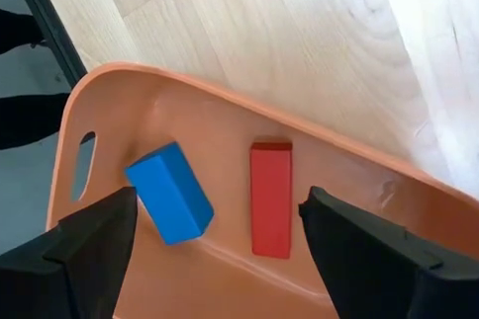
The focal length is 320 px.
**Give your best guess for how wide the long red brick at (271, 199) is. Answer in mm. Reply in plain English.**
Width-wise, the long red brick at (271, 199) comes in at 25 mm.

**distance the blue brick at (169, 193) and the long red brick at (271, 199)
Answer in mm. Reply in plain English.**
The straight-line distance between the blue brick at (169, 193) and the long red brick at (271, 199) is 64 mm.

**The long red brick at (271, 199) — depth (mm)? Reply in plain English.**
In camera coordinates, the long red brick at (271, 199) has a depth of 200 mm.

